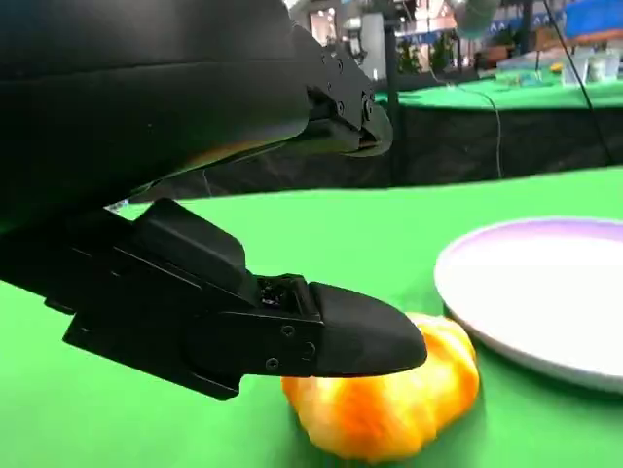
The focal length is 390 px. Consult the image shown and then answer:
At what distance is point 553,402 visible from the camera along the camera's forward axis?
19.4cm

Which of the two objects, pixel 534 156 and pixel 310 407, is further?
pixel 534 156

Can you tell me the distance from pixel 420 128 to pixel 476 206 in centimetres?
49.6

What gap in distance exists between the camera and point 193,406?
23.1cm

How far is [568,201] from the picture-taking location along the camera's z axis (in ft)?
1.458

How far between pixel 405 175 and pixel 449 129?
0.500 ft

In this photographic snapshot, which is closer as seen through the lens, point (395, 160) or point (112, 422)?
point (112, 422)

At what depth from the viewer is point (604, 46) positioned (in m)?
0.836

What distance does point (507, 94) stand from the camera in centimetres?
84.4

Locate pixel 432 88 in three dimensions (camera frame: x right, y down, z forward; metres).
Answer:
(0.302, -0.385, 0.996)

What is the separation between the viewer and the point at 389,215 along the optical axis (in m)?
0.494

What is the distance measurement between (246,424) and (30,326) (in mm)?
276

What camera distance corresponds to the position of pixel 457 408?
0.566 ft

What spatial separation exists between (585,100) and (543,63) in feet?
1.308

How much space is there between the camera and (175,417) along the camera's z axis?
22.4 centimetres

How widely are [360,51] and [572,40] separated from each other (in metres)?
0.758

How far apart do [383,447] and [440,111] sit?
862 millimetres

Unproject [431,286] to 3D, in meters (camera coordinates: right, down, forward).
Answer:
(0.095, 0.042, 0.318)

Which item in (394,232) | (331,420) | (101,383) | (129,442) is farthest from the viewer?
(394,232)

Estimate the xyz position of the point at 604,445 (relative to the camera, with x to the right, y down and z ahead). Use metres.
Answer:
(0.128, 0.094, 0.170)

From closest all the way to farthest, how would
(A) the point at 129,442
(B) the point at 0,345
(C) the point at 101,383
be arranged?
(A) the point at 129,442 → (C) the point at 101,383 → (B) the point at 0,345

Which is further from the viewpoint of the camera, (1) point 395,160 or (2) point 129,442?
(1) point 395,160

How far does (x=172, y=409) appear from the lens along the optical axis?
230mm
